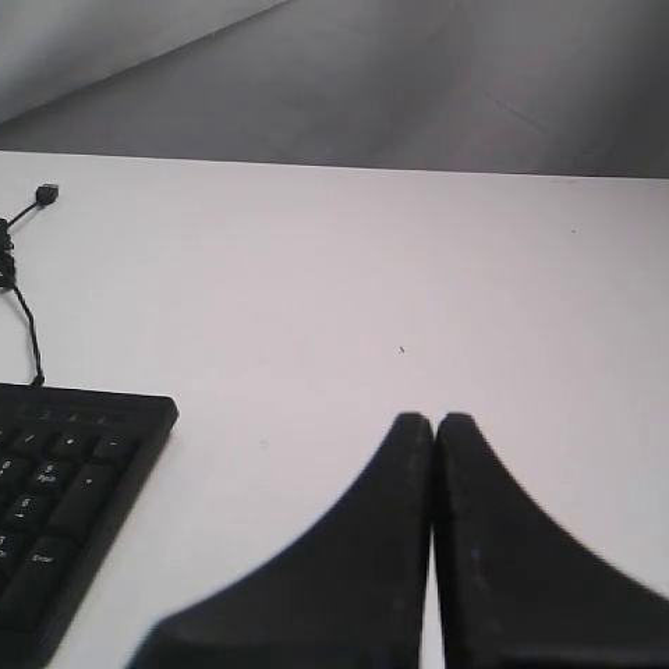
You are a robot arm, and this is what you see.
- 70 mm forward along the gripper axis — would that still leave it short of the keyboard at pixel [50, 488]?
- yes
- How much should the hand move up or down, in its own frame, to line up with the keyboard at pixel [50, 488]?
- 106 mm down
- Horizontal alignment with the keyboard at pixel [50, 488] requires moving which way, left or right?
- left
